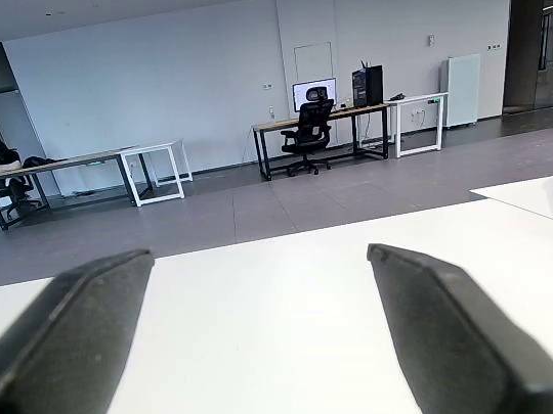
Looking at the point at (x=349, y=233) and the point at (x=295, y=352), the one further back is the point at (x=349, y=233).
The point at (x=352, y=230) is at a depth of 17 inches.
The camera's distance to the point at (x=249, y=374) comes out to 9 inches.
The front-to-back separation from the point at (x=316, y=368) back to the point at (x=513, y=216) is 7 inches.
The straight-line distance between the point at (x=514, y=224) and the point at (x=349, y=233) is 7 inches.
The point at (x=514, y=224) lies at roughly 15 inches from the camera.
